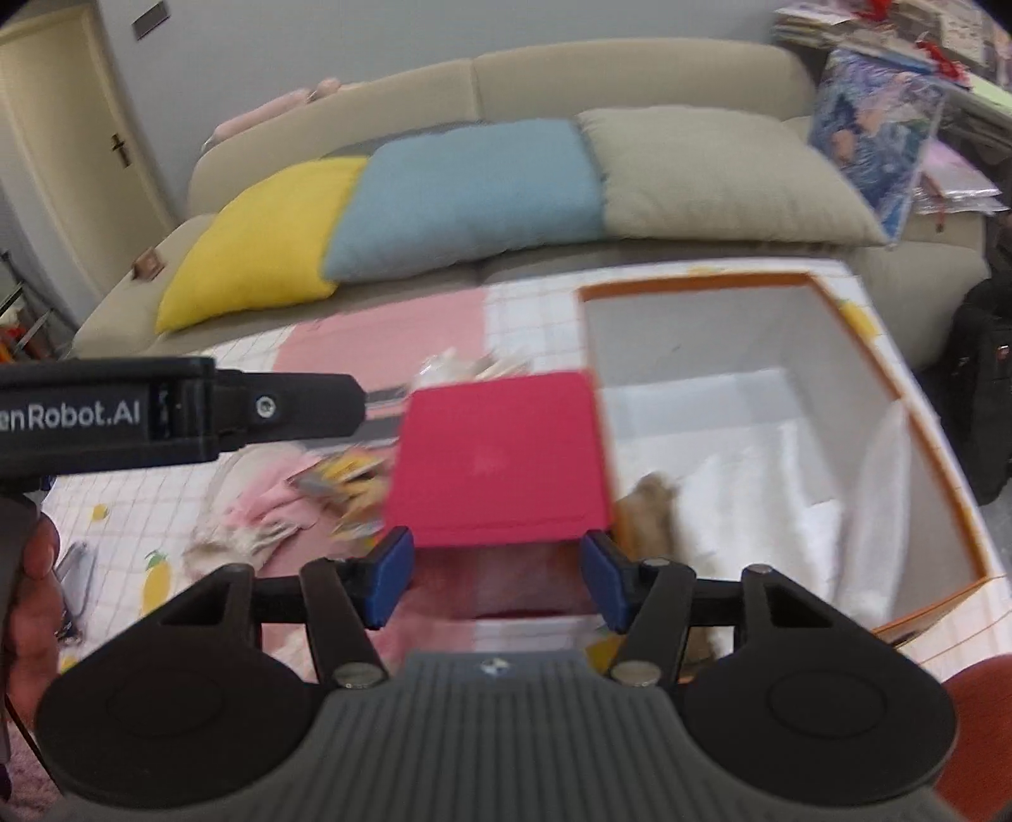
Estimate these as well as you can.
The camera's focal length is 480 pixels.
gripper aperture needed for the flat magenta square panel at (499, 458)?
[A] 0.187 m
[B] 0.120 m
[B] 0.120 m

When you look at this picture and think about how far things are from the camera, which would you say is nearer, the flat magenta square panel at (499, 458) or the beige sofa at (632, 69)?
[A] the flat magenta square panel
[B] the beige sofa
[A] the flat magenta square panel

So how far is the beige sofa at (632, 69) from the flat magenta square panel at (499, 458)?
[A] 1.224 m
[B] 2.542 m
[A] 1.224 m

